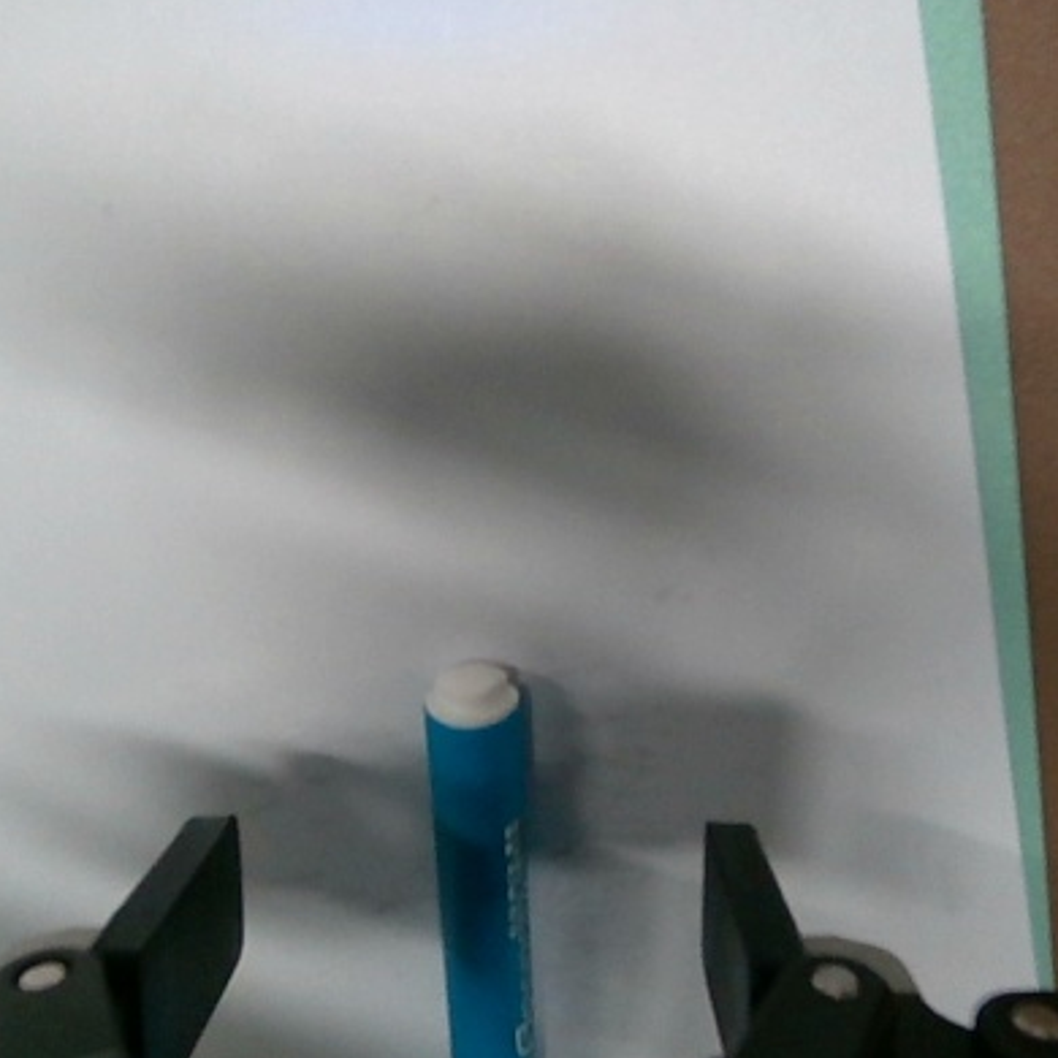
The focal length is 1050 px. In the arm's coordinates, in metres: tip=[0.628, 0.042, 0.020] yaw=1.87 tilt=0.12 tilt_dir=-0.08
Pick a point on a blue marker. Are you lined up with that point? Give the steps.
Blue marker: pixel (484, 893)
Going straight down, the gripper lands at: (484, 844)
Gap right in the picture: about -0.001 m
Gap up in the picture: about -0.010 m
Picture right, in the arm's axes = (cos(yaw), sin(yaw)) = (cos(1.87), sin(1.87)) = (-0.295, 0.956)
Picture up, in the arm's axes = (-sin(yaw), cos(yaw)) = (-0.956, -0.295)
Move = gap right * picture right + gap up * picture up = -0.001 * (-0.295, 0.956) + (-0.010) * (-0.956, -0.295) = (0.010, 0.002) m
New position = tip + move = (0.628, 0.042) + (0.010, 0.002) = (0.638, 0.044) m
Length of the move = sqrt(0.010^2 + 0.002^2) = 0.010 m
Lined up (within 0.02 m)? 0.010 < 0.02, so yes
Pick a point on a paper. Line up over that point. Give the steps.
Paper: pixel (354, 242)
Going straight down, the gripper lands at: (484, 844)
Gap right in the picture: about -0.019 m
Gap up in the picture: about 0.096 m
Picture right, in the arm's axes = (cos(yaw), sin(yaw)) = (cos(1.87), sin(1.87)) = (-0.295, 0.956)
Picture up, in the arm's axes = (-sin(yaw), cos(yaw)) = (-0.956, -0.295)
Move = gap right * picture right + gap up * picture up = -0.019 * (-0.295, 0.956) + 0.096 * (-0.956, -0.295) = (-0.086, -0.046) m
New position = tip + move = (0.628, 0.042) + (-0.086, -0.046) = (0.542, -0.004) m
Length of the move = sqrt((-0.086)^2 + (-0.046)^2) = 0.098 m
Lined up before moving (within 0.02 m)? 0.098 >= 0.02, so no
